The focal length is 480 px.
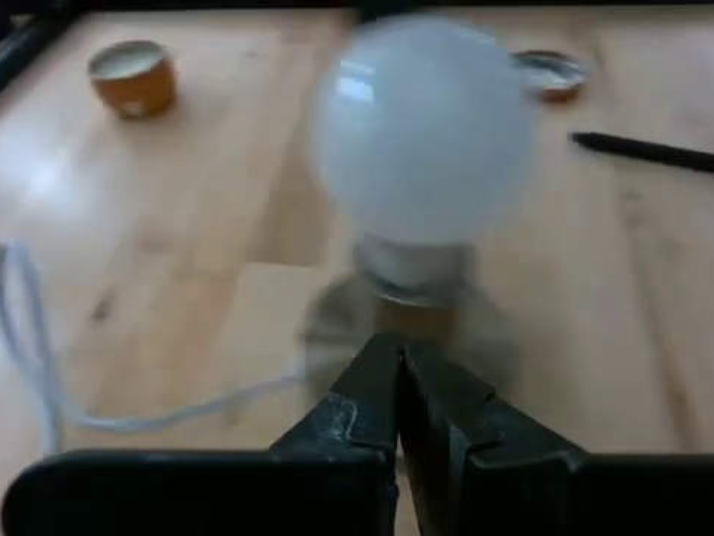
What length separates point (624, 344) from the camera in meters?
0.226

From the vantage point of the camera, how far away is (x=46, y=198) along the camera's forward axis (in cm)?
32.1

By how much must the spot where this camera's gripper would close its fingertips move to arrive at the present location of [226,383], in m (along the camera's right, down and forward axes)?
(-0.071, 0.034, 0.118)

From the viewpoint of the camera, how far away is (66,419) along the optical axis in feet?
0.722

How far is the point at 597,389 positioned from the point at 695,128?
22.0 centimetres

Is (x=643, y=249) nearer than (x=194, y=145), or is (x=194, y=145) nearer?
(x=643, y=249)

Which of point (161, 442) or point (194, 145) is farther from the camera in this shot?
point (194, 145)

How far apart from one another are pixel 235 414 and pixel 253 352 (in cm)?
3.2

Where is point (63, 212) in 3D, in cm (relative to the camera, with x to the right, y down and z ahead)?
(-19.2, -3.6, 31.2)

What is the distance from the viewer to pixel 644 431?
200 mm

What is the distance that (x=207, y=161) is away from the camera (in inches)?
13.16

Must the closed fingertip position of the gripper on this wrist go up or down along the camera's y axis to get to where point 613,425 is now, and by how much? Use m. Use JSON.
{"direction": "down", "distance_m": 0.046}

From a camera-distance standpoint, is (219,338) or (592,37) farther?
(592,37)

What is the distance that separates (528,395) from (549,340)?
0.031m

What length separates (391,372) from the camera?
83mm

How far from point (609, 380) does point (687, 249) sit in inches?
3.90

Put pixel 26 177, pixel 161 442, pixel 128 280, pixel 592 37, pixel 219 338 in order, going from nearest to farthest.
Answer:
pixel 161 442
pixel 219 338
pixel 128 280
pixel 26 177
pixel 592 37

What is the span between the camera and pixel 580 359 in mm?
222

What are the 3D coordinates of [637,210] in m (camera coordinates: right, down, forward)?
(0.163, -0.033, 0.279)

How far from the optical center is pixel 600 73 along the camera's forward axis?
371 millimetres

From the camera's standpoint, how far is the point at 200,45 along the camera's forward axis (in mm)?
444

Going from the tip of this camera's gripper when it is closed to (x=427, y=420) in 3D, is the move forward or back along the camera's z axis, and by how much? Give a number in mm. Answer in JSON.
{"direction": "back", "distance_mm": 34}

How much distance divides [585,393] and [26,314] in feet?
0.944

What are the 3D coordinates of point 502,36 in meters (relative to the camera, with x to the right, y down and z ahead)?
(0.125, -0.200, 0.417)

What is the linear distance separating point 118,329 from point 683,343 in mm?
279

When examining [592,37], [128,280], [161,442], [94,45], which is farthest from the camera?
[94,45]

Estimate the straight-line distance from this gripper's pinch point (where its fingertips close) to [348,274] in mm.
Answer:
155
